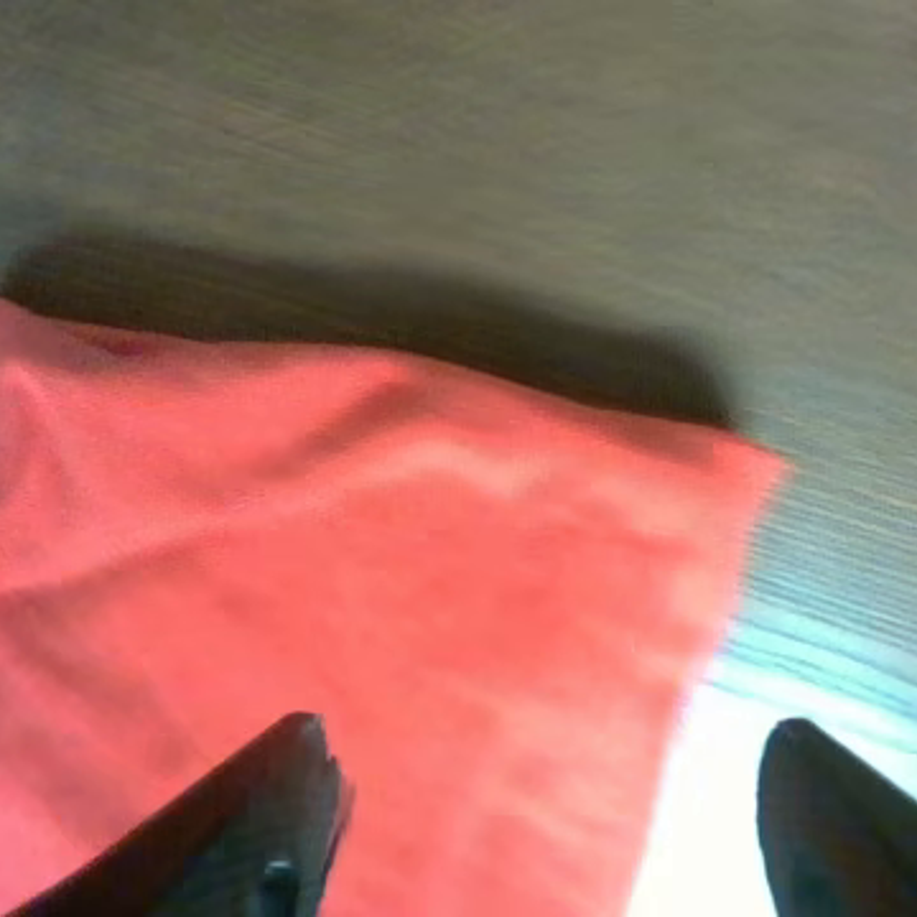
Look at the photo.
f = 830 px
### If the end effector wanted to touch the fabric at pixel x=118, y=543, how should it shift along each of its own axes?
Left by 4.0 inches, down by 1.2 inches, forward by 3.9 inches.

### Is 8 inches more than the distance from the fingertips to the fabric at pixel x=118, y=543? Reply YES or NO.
YES.

